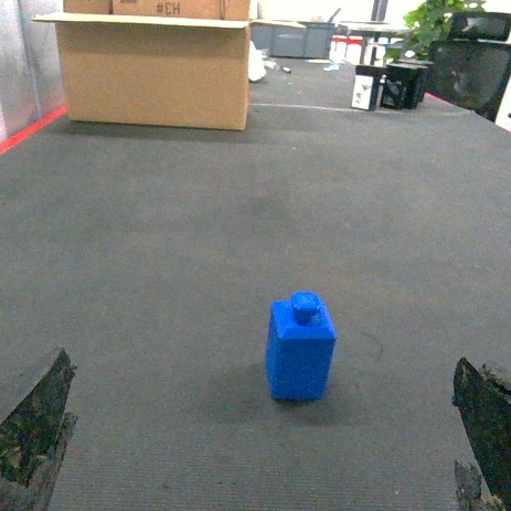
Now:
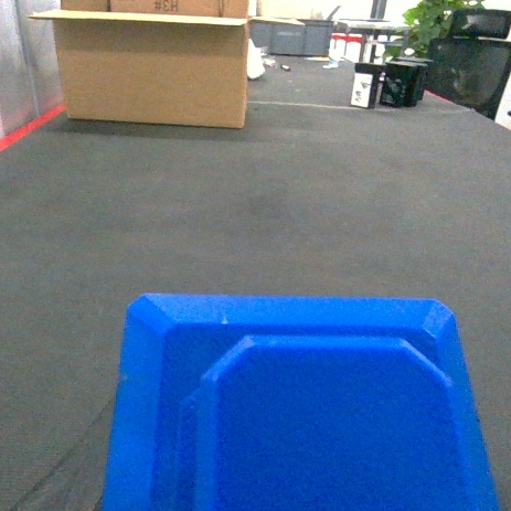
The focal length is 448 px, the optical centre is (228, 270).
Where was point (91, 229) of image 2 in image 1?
[93, 230]
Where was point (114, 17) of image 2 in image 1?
[116, 19]
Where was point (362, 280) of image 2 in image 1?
[363, 281]
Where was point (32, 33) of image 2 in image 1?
[35, 36]
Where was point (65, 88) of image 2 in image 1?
[67, 90]
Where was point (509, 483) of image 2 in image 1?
hidden
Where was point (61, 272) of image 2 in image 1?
[64, 272]
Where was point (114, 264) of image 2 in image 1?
[116, 264]
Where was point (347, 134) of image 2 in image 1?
[347, 135]
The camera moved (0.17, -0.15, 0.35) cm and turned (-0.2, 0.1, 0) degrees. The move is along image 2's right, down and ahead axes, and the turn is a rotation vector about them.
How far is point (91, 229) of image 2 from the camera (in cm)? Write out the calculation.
In image 1: (93, 230)
Lens distortion: small
With the camera's turn undone = (93, 230) rotated by (0.2, -0.1, 0) degrees = (92, 228)
Disparity in x = 92 − 91 = 1 px, too small to triangulate
Depth by eye ≈ 62.6 cm
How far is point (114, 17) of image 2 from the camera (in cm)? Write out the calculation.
In image 1: (116, 19)
Lens distortion: small
With the camera's turn undone = (116, 19) rotated by (0.2, -0.1, 0) degrees = (115, 17)
Disparity in x = 115 − 114 = 1 px, too small to triangulate
Depth by eye ≈ 94.7 cm
